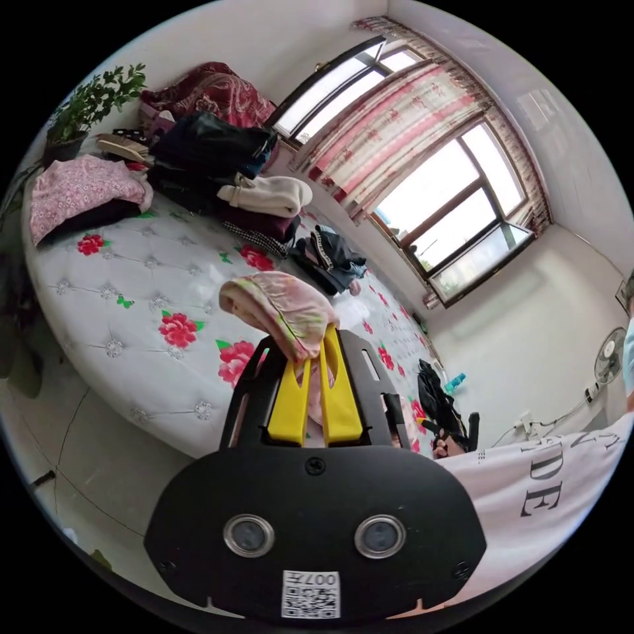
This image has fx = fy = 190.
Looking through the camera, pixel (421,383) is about 1.027 metres away.
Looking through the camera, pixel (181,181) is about 0.429 metres away.
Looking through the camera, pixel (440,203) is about 1.628 metres away.
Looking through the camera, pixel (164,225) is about 0.394 metres away.
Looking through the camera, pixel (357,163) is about 1.334 metres away.
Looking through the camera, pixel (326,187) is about 1.500 metres away.
